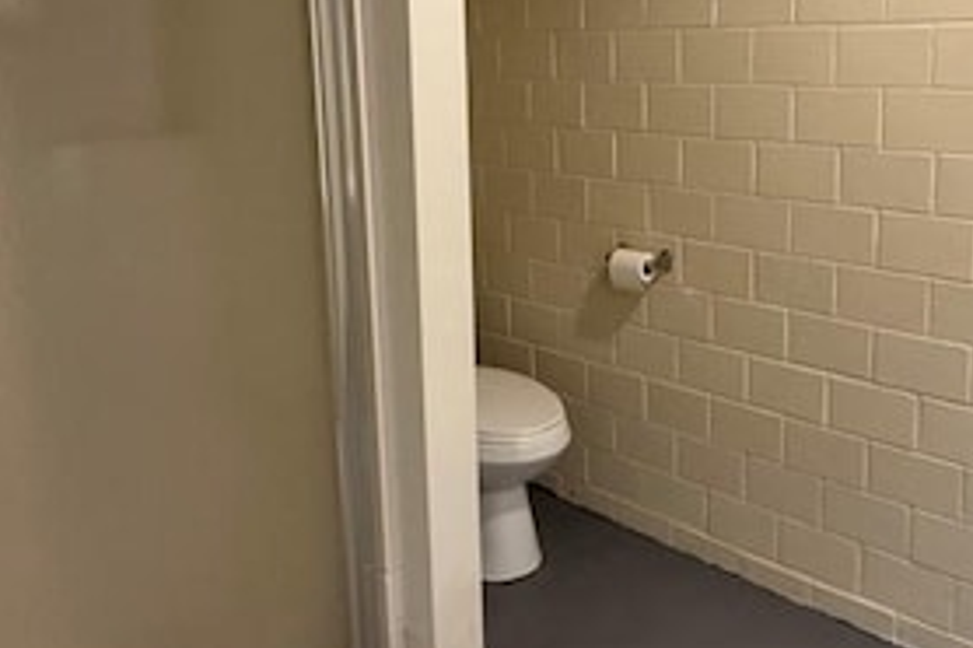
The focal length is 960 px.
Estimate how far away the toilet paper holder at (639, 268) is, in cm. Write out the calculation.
Opposite edges: (604, 265), (674, 265)
Real span: about 17.9 cm
Span in the image = 674 - 604 = 70 px
Depth = focal length * real span / span in the image = 960 * 17.9 / 70 = 245.5 cm
